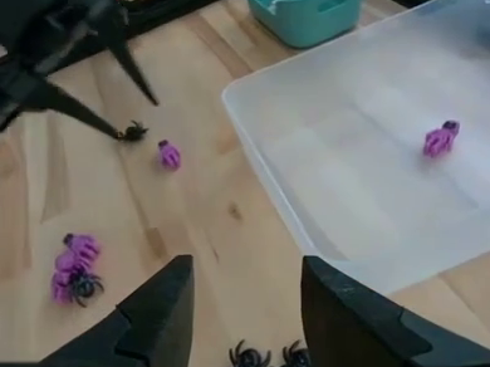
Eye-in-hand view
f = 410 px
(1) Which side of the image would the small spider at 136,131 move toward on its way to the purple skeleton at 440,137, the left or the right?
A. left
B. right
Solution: B
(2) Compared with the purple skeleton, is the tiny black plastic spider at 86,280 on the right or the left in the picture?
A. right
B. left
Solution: B
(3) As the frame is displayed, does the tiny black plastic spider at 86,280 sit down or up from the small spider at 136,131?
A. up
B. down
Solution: B
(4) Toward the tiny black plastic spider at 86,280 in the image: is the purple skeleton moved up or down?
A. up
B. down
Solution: B
